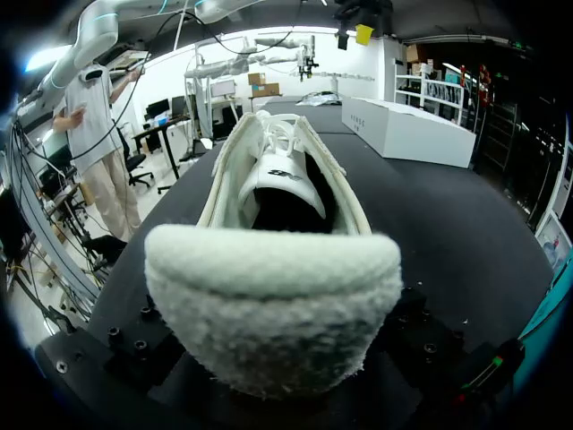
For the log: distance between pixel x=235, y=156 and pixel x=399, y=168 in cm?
About 31.0 centimetres
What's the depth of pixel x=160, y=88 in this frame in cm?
About 298.5 centimetres
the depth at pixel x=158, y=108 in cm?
About 309.5 centimetres
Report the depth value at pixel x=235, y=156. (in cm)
About 10.0 centimetres
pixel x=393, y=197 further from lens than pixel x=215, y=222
Yep
